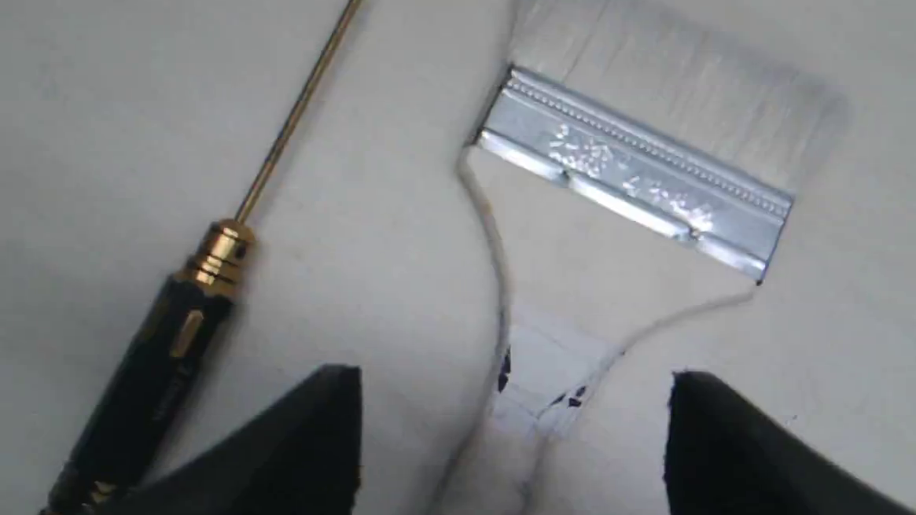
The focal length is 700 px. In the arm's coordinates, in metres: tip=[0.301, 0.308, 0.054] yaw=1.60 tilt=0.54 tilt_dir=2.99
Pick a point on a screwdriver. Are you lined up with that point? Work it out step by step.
Screwdriver: at (137, 407)
Spot straight below the gripper: (482, 401)
Offset right in the image ≈ -0.086 m
Offset up in the image ≈ -0.002 m
Image right, in the arm's axes = (cos(yaw), sin(yaw)) = (cos(1.60), sin(1.60)) = (-0.029, 1.000)
Image up, in the arm's axes = (-sin(yaw), cos(yaw)) = (-1.000, -0.029)
Move = offset right × image right + offset up × image up = -0.086 × (-0.029, 1.000) + (-0.002) × (-1.000, -0.029) = (0.004, -0.086) m
Goal = tip + move = (0.301, 0.308) + (0.004, -0.086) = (0.305, 0.222) m
Distance to move = √(0.004² + (-0.086)²) = 0.086 m
Lined up (within 0.02 m)? 0.086 ≥ 0.02, so no
